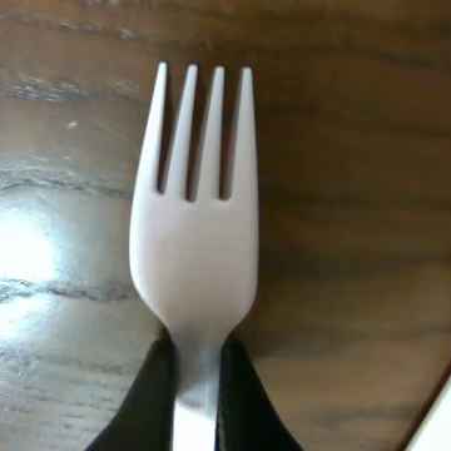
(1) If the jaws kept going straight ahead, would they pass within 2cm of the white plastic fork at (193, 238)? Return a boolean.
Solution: False
